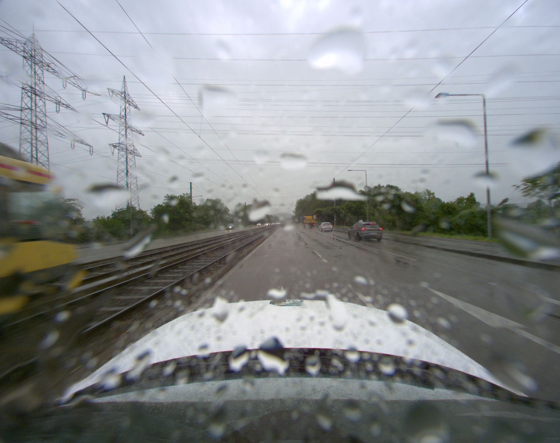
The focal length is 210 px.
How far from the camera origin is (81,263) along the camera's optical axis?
564 cm

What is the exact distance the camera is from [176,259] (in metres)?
9.60

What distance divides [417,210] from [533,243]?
38.5 feet

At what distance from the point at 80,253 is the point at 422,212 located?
24.5m

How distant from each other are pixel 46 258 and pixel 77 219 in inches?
44.1

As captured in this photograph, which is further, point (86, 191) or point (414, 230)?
point (414, 230)

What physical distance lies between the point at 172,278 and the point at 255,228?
51.4m

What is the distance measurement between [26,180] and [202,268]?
5079mm

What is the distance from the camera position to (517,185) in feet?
33.8

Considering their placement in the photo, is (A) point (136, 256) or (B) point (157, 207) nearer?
(A) point (136, 256)

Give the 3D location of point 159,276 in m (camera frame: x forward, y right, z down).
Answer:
(6.93, -4.11, 1.84)

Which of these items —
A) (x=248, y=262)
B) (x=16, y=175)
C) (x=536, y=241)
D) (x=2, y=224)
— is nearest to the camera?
(x=2, y=224)

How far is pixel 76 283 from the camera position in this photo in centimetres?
592

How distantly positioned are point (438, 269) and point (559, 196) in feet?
29.5

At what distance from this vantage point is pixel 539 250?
27.8ft

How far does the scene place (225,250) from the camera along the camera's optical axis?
1300 centimetres

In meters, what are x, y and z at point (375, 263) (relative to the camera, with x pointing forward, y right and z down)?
(7.49, 3.26, 1.53)

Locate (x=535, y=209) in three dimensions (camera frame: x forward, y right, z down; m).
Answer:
(13.29, 15.96, -0.69)

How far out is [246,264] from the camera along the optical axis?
7743mm

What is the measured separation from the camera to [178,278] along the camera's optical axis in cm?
678

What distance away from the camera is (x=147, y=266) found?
8.74 meters

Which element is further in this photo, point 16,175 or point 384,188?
point 384,188

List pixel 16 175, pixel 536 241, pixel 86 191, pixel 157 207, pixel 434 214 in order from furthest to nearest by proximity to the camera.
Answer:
1. pixel 157 207
2. pixel 434 214
3. pixel 536 241
4. pixel 86 191
5. pixel 16 175
